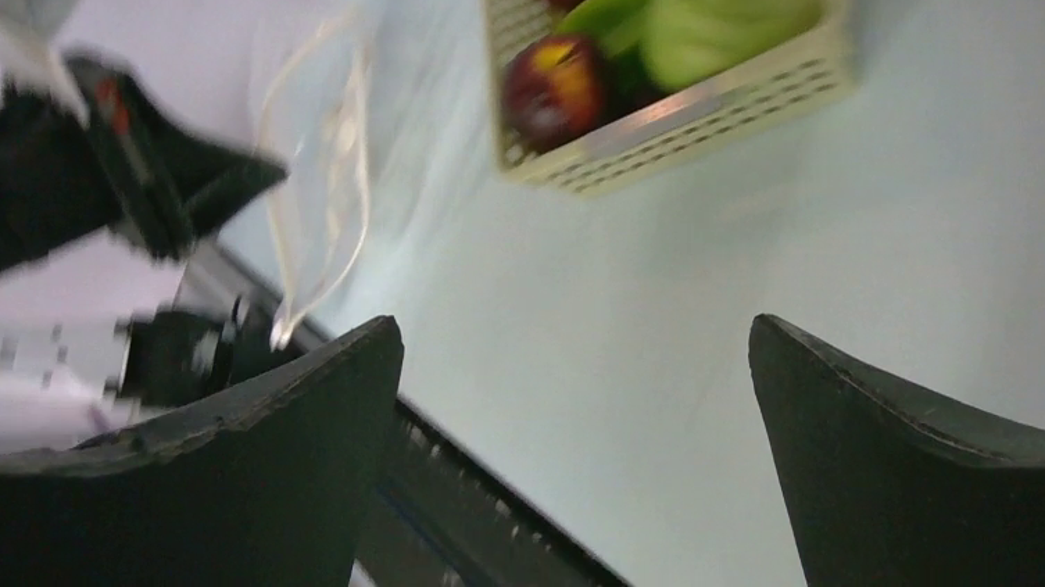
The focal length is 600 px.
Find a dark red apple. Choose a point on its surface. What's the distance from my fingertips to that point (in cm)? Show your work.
Where the fingertips would meet: pixel (574, 325), depth ≈ 14.9 cm
Dark red apple: pixel (553, 81), depth ≈ 33.3 cm
Ahead = object depth - fingertip depth = 33.3 - 14.9 = 18.4 cm
Right of the fingertips ≈ -1.3 cm
Down from the fingertips ≈ -11.5 cm
Distance = sqrt(ahead^2 + right^2 + down^2) = sqrt(18.4^2 + (-1.3)^2 + (-11.5)^2) = 21.7 cm
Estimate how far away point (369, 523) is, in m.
0.477
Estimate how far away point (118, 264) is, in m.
0.734
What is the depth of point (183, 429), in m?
0.076
